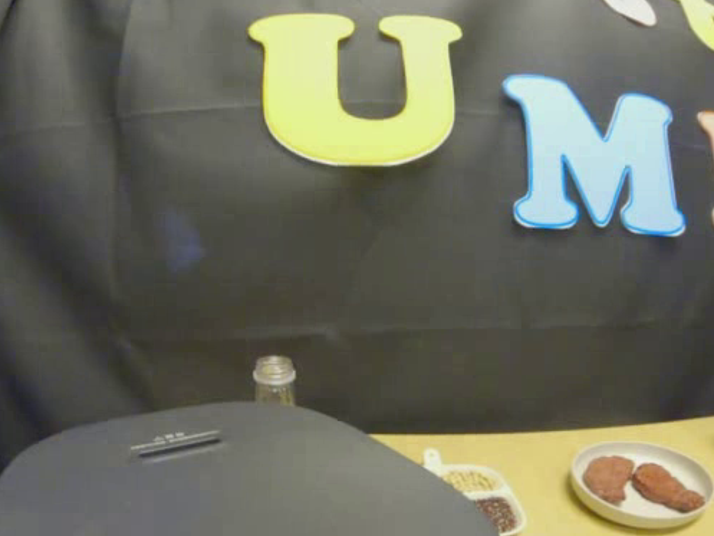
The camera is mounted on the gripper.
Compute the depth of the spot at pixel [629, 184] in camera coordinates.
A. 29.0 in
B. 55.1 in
A
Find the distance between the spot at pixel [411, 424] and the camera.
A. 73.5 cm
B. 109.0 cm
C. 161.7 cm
A
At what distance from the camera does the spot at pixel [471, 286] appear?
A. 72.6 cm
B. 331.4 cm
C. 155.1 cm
A
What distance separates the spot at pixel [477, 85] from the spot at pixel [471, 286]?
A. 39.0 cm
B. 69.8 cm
A
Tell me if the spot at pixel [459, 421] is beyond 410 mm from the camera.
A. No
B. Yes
B
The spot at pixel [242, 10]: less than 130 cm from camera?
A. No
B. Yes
B
